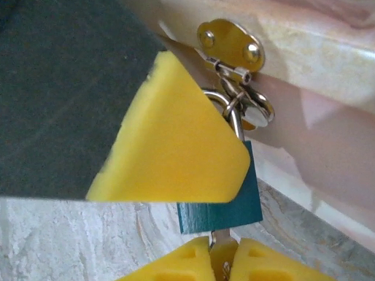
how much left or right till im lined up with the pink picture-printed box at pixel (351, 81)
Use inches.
right: 1 in
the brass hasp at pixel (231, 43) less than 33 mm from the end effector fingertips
no
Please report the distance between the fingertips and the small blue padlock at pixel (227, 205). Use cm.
2 cm
